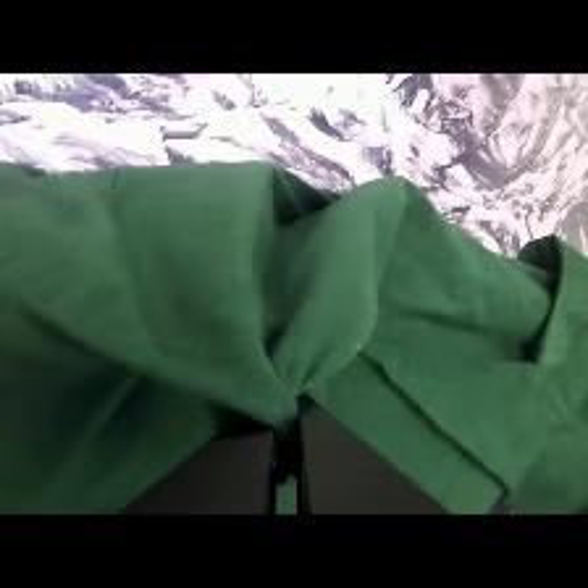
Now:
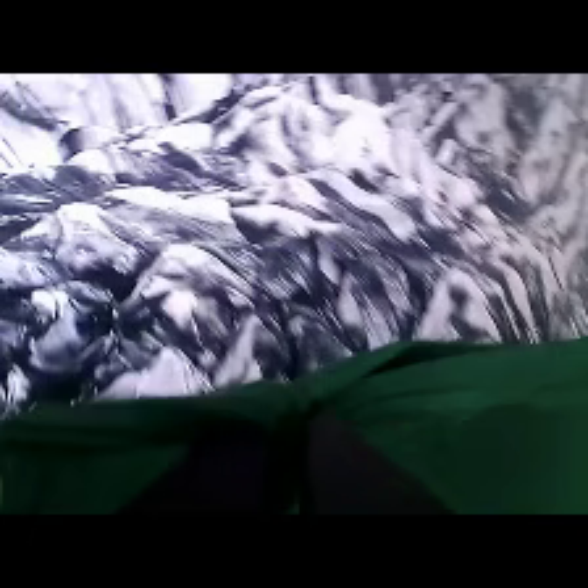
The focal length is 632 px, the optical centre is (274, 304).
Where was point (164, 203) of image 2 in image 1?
[76, 127]
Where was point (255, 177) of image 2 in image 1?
[192, 107]
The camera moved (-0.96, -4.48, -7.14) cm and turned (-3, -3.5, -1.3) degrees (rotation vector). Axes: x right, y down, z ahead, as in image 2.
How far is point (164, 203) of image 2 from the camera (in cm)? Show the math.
Match in image 1: (76, 127)
Lens distortion: small
Corrected for the turn = (76, 127) rotated by (3, 3.5, 1.3) degrees = (119, 90)
Disparity in y = 90 - 203 = -113 px
Pixels from centre = 90 - 304 = -214 px
Depth = (focal length * move down - pixels from centre * move ahead) / disparity = (632 * (-4.48) - (-214) * (-7.14)) / (-113) = (-2831.36 - 1527.96) / (-113) = -4359.32 / (-113) = 38.6 cm
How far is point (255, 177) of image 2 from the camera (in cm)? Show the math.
Match in image 1: (192, 107)
Lens distortion: small
Corrected for the turn = (192, 107) rotated by (3, 3.5, 1.3) degrees = (235, 70)
Disparity in y = 70 - 177 = -107 px
Pixels from centre = 70 - 304 = -234 px
Depth = (focal length * move down - pixels from centre * move ahead) / disparity = (632 * (-4.48) - (-234) * (-7.14)) / (-107) = (-2831.36 - 1670.76) / (-107) = -4502.12 / (-107) = 42.1 cm
